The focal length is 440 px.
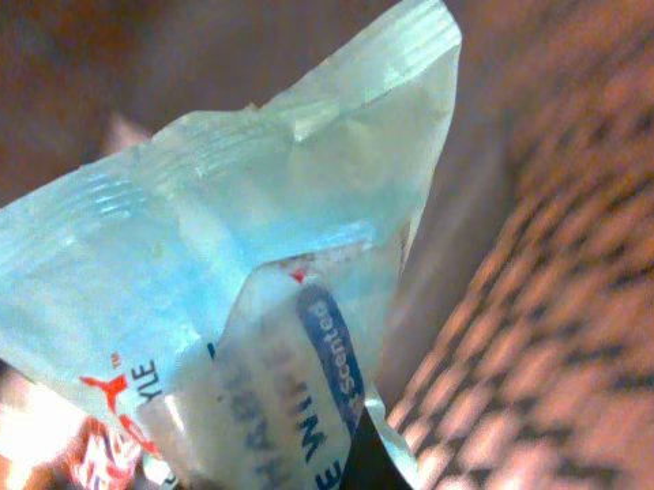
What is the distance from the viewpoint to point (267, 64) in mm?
245

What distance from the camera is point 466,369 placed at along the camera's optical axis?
0.736 feet

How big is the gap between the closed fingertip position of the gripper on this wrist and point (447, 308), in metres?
0.185

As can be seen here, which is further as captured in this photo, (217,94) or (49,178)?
(217,94)

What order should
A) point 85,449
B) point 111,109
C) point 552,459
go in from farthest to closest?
point 85,449 → point 111,109 → point 552,459

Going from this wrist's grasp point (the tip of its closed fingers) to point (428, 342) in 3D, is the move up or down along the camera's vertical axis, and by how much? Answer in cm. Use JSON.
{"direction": "down", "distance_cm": 2.3}

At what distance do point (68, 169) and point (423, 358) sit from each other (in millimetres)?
226

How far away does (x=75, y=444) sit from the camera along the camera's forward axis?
0.253m

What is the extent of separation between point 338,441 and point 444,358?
7.46 inches

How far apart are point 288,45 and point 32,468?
0.283m

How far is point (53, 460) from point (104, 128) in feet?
0.642

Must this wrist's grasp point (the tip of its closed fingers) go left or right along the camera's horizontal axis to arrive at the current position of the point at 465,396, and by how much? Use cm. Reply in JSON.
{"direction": "right", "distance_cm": 7.3}

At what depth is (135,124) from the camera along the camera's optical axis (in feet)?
0.785

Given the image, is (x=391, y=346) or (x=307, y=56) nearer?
(x=307, y=56)

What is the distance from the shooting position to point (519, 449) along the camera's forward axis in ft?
0.561

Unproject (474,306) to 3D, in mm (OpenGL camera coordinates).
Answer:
(79, -34, -245)

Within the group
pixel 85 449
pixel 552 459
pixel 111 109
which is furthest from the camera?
pixel 85 449

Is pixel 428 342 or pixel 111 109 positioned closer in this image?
pixel 111 109

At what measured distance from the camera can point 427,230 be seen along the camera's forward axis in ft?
0.858

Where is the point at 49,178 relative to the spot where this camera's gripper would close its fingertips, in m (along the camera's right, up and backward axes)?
(-0.135, 0.068, -0.122)

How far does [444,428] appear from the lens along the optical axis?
0.709 ft

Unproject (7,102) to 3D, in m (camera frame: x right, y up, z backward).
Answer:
(-0.132, 0.059, -0.173)

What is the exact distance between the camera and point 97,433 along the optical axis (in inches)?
9.98

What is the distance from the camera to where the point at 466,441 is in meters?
0.198

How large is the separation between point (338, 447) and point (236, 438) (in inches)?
0.64

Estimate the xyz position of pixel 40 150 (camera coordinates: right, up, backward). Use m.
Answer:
(-0.137, 0.045, -0.201)

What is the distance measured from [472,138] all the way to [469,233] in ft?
0.180
